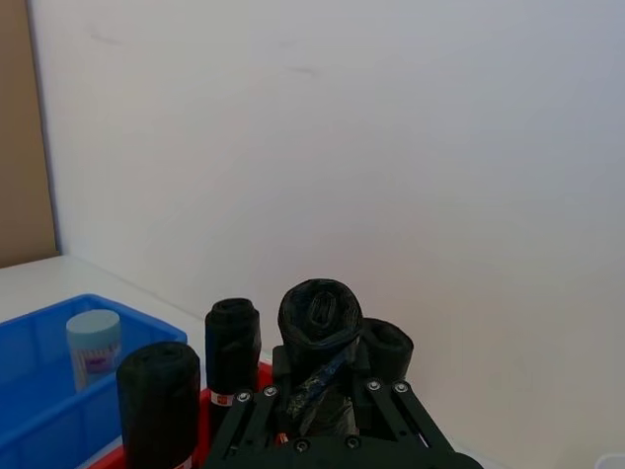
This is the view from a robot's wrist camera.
Say how far the blue box at [35, 403] is from the spot at pixel [610, 122]. Answer: The distance is about 57.0 cm.
Where along the depth axis is the tub at [92, 344], counting from the camera? Answer: Estimated at 38.6 cm.
20 cm — is the spot at pixel [223, 12] closer than that to the camera? Return a boolean. Answer: false
Report the depth value at the blue box at [35, 403]. Answer: Around 39.9 cm.
